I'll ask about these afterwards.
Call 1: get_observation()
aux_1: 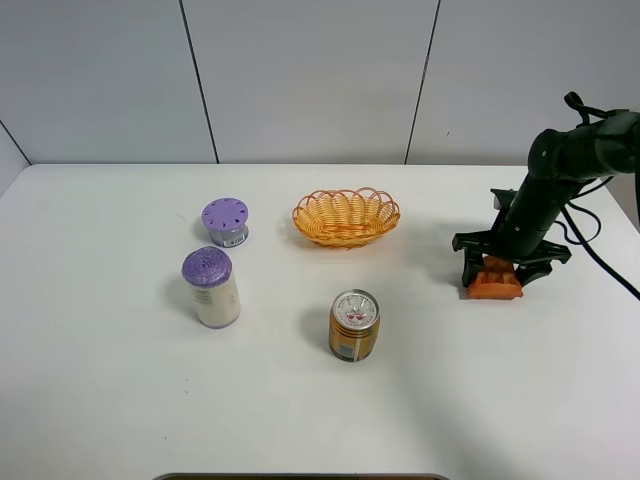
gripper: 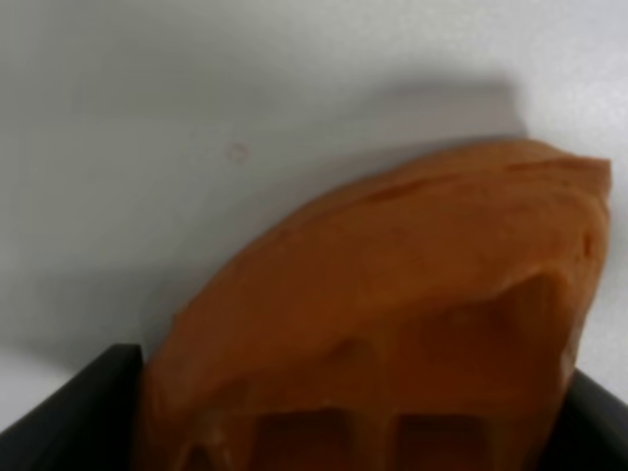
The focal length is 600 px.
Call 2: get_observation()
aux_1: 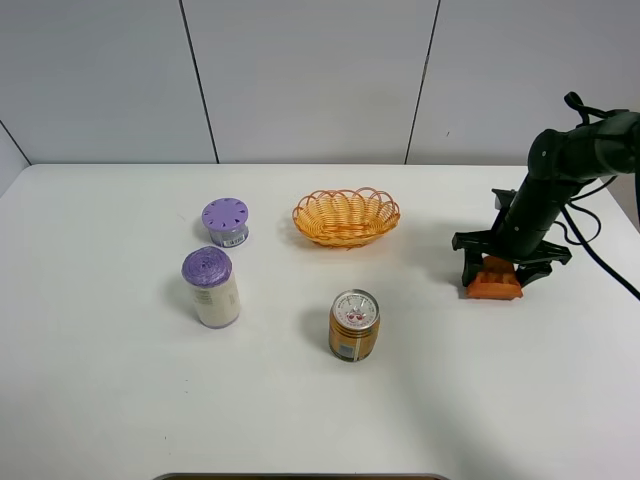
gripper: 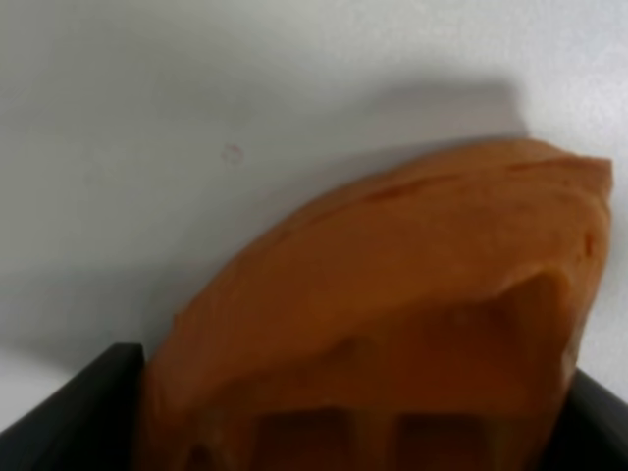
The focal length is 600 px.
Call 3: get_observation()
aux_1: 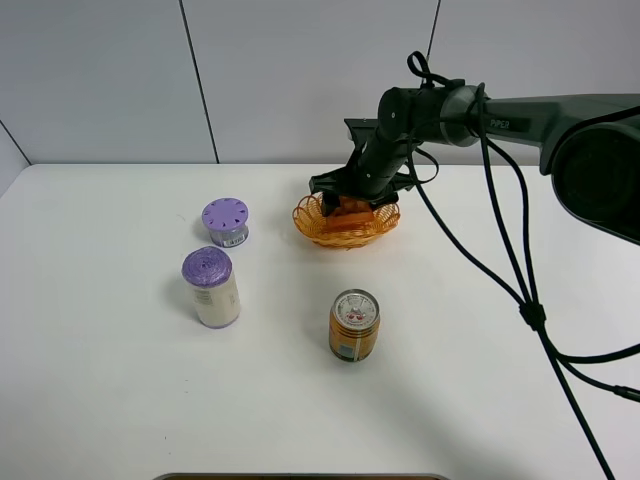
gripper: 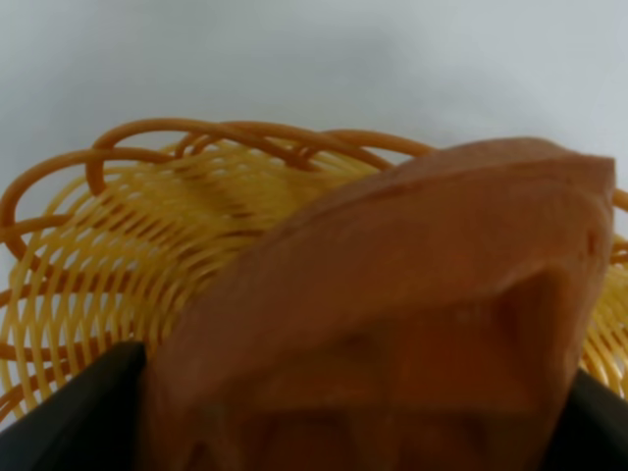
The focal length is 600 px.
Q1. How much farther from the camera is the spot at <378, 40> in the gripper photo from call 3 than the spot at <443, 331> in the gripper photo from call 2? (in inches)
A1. 3.2

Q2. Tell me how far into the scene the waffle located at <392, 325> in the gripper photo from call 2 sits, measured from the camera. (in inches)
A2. 3.0

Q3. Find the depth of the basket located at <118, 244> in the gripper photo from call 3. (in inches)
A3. 6.1

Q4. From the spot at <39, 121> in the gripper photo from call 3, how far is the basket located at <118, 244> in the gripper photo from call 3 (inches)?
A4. 2.1

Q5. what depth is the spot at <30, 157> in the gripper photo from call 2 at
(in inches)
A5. 3.9

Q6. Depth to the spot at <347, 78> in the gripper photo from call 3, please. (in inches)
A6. 6.4

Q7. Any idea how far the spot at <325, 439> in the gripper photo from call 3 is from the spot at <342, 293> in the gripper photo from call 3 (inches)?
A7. 0.9

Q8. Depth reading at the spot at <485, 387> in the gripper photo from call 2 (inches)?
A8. 3.1

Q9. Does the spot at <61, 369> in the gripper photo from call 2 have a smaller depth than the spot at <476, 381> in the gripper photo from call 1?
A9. Nope

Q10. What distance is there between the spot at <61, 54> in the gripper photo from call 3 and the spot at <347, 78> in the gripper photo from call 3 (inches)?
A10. 3.3

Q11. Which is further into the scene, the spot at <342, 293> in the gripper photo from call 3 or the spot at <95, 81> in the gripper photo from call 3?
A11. spot at <95, 81> in the gripper photo from call 3

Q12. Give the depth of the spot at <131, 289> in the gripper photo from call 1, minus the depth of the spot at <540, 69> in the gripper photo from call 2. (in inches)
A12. 0.9

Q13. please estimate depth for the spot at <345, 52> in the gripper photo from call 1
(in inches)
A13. 3.5

